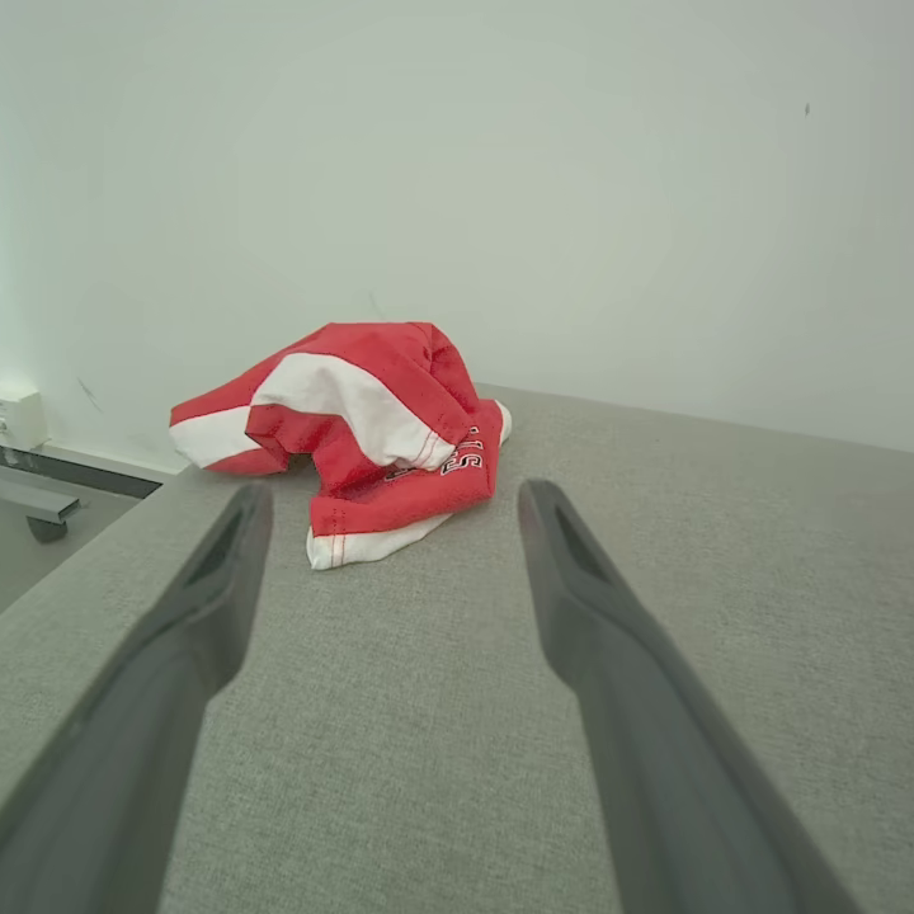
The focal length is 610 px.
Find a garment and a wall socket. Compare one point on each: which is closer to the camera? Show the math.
Garment: pixel (362, 425), depth ~ 33.5 cm
Wall socket: pixel (9, 413), depth ~ 92.4 cm
Compare the depths: 33.5 < 92.4
Closer to the camera: garment
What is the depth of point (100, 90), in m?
0.717
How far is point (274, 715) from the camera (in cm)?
25.0
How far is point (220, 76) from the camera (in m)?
0.669
